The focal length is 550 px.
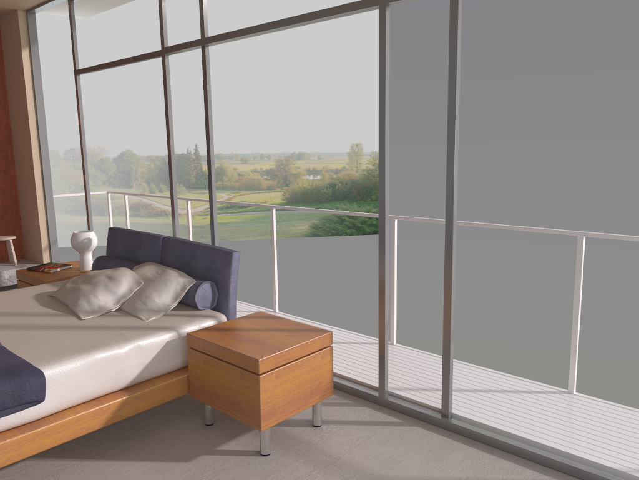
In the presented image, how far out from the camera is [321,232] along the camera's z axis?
2433 cm

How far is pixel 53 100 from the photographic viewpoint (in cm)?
2195

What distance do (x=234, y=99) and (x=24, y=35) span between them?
17064 mm

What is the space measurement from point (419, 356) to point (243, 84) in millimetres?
20512

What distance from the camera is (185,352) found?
3292mm

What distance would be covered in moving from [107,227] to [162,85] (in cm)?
624

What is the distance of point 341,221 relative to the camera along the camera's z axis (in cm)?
2437

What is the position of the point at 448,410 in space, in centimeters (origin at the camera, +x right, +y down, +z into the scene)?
(74, 98, 317)

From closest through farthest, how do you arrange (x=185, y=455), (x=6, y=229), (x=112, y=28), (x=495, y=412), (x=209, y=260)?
(x=185, y=455), (x=495, y=412), (x=209, y=260), (x=6, y=229), (x=112, y=28)

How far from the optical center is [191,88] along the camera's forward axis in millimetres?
22593

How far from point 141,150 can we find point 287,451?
848 inches

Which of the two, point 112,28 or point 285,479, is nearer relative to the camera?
point 285,479

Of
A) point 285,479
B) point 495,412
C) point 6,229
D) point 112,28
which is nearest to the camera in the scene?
point 285,479

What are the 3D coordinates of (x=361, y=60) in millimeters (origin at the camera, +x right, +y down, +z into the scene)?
(1778, -7574, 23364)

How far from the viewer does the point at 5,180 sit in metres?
6.74

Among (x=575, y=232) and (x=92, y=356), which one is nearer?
(x=92, y=356)

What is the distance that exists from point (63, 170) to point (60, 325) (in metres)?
21.3

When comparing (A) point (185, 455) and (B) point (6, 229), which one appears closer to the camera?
(A) point (185, 455)

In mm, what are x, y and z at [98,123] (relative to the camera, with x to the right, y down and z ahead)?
(-8898, -4694, 22322)

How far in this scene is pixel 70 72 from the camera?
71.7 feet

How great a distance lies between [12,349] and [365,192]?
71.6ft

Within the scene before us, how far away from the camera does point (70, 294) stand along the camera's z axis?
372 centimetres

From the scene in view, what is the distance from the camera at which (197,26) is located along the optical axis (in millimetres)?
22237
